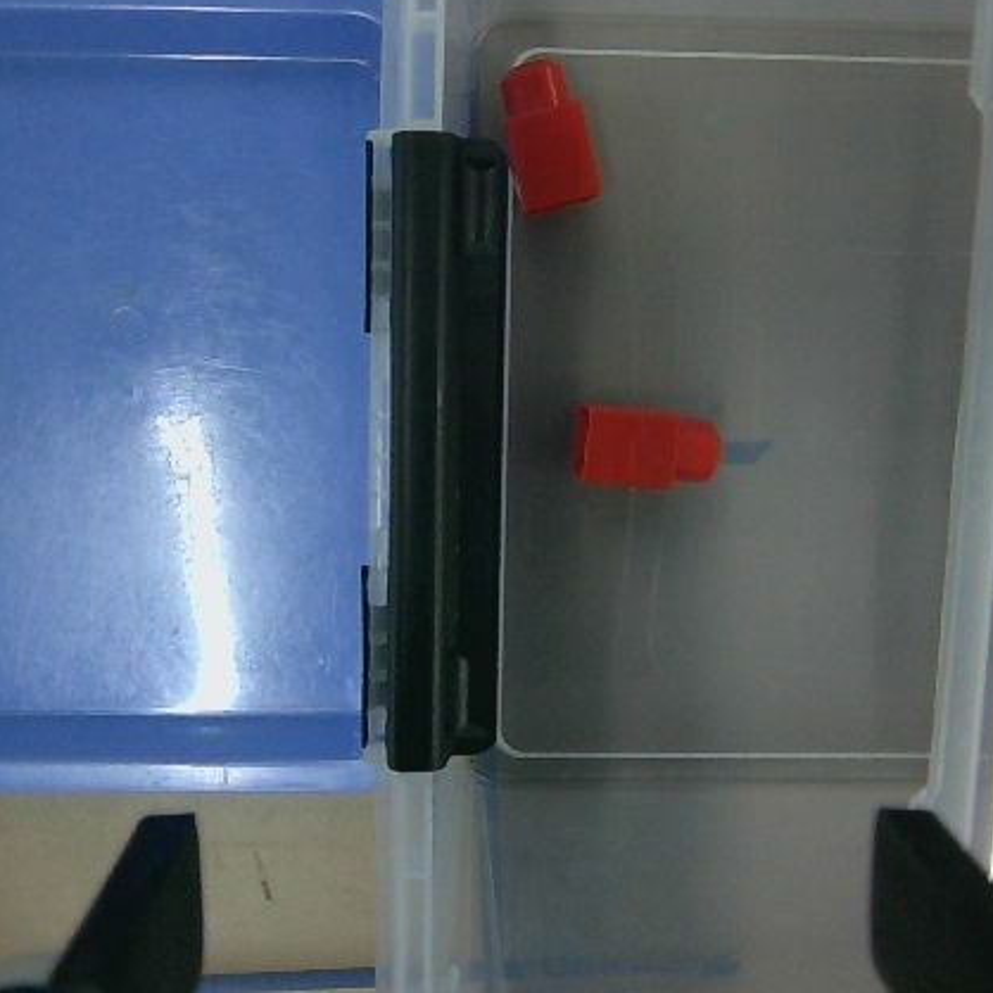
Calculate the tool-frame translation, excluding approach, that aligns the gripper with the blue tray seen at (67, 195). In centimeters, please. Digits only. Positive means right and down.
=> (-17.7, -12.2)
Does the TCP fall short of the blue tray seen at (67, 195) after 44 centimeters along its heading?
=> No.
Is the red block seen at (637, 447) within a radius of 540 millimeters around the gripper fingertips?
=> Yes.
